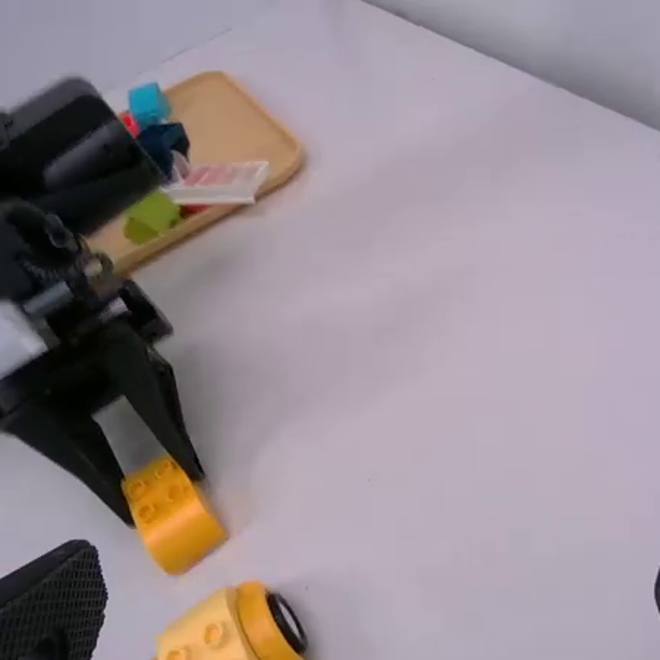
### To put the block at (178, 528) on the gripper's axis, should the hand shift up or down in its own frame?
Down

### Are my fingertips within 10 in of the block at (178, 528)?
Yes

